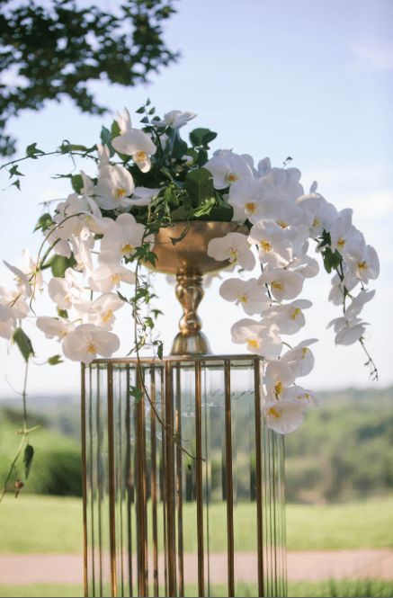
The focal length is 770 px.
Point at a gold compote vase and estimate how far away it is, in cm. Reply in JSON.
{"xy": [192, 274], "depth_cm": 137.9}
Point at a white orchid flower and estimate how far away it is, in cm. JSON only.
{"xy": [89, 343], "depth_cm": 113.7}
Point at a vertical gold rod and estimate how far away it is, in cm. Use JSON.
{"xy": [199, 477], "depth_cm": 124.8}
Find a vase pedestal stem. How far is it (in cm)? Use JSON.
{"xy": [190, 316], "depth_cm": 139.1}
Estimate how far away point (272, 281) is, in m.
1.16
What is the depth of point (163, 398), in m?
1.27
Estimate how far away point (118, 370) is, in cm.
129.3
